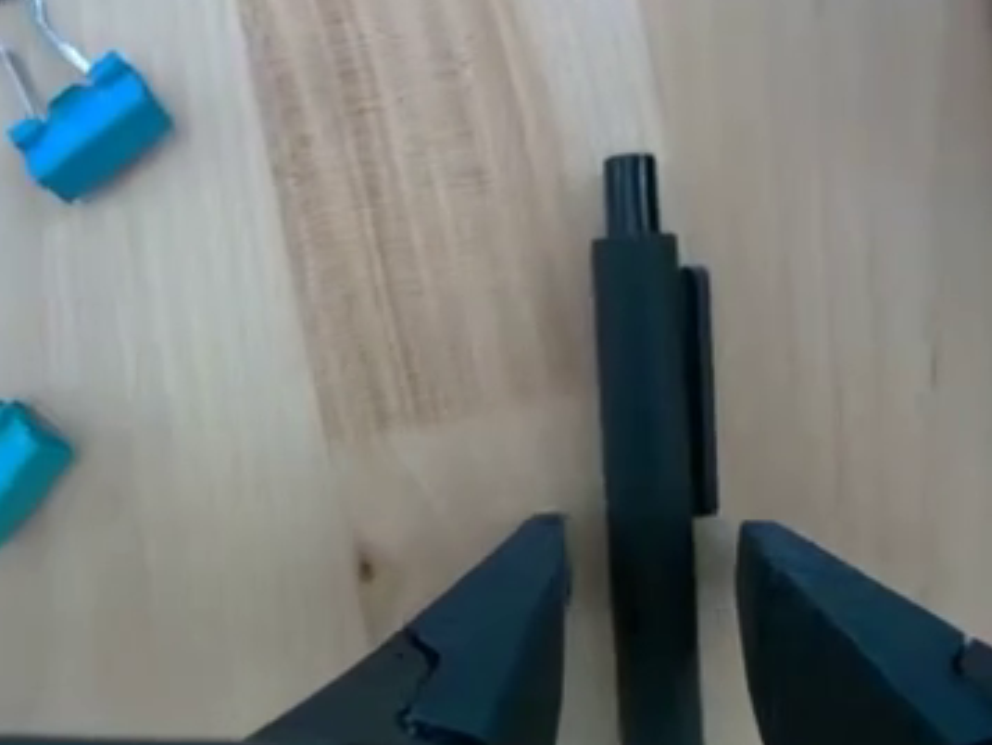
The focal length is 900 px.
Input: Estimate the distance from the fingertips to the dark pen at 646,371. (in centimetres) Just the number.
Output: 3.0
